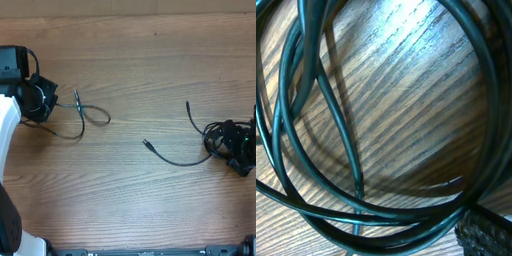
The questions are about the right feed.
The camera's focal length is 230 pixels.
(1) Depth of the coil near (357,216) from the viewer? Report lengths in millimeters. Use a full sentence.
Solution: The distance between the lens and the coil near (357,216) is 106mm.
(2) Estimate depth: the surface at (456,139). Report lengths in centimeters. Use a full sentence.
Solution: The surface at (456,139) is at a depth of 8.9cm.
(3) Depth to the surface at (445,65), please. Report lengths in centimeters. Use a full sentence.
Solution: The camera is separated from the surface at (445,65) by 7.9cm.
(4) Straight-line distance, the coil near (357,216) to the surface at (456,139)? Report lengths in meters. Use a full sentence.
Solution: A string stretched from the coil near (357,216) to the surface at (456,139) would measure 0.055m.
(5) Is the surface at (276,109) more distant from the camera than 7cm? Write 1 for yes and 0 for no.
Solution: 1
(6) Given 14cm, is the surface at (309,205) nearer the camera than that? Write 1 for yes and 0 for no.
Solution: 1
